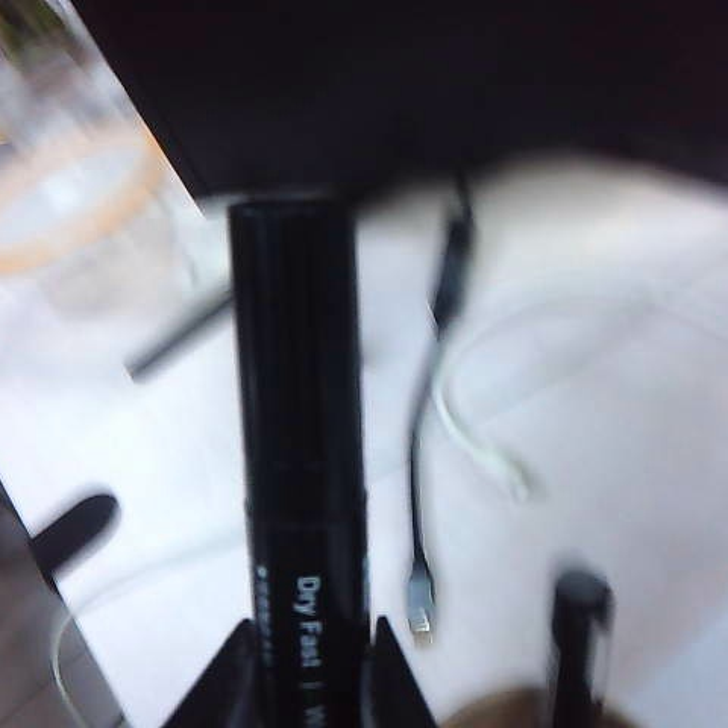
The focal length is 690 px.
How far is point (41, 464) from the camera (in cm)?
43.5
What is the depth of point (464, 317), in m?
0.41
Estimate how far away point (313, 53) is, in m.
0.38
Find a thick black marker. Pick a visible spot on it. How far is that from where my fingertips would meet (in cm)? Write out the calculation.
Where the fingertips would meet: at (320, 630), depth ≈ 9.6 cm
Thick black marker: at (293, 246), depth ≈ 7.3 cm
Ahead = object depth − fingertip depth = 7.3 − 9.6 = -2.3 cm
Right of the fingertips ≈ -0.1 cm
Down from the fingertips ≈ -4.9 cm
Total distance = √(ahead² + right² + down²) = √((-2.3)² + (-0.1)² + (-4.9)²) = 5.4 cm
